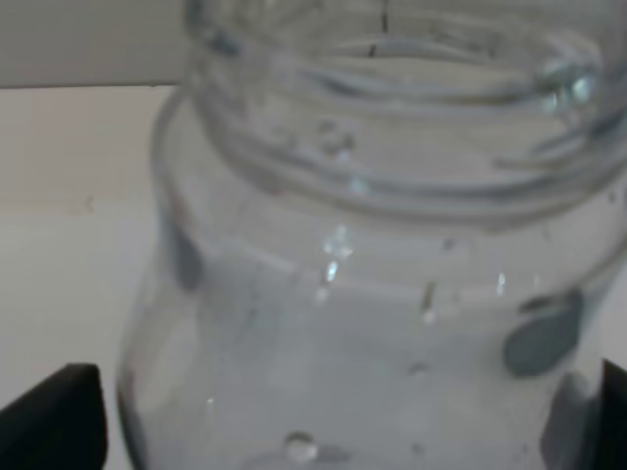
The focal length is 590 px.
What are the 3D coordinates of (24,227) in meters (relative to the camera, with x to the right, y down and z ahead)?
(-0.126, -0.005, 0.263)

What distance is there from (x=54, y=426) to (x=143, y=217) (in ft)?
0.592

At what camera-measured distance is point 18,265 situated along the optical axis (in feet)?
0.808

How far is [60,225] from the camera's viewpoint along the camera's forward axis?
264 millimetres

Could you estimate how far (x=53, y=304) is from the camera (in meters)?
0.233

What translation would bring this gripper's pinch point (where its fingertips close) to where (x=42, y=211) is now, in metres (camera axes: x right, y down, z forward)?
(-0.127, -0.043, 0.151)

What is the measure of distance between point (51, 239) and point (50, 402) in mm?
177

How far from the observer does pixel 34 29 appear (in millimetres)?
333

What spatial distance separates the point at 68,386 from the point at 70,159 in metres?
0.222

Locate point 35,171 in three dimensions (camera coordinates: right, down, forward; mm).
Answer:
(-135, -33, 291)

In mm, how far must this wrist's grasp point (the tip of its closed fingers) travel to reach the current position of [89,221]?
185

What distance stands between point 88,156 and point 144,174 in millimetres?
34

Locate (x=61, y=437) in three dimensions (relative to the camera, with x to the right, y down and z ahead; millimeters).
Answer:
(-42, 33, 99)

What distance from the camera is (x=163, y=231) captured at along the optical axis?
0.263 m

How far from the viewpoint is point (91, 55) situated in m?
0.345

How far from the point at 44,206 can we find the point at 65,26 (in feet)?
0.397

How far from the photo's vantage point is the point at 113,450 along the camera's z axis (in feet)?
0.622

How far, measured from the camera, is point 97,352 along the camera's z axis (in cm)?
21.6

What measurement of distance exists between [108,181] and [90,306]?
79mm

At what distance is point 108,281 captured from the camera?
242 mm
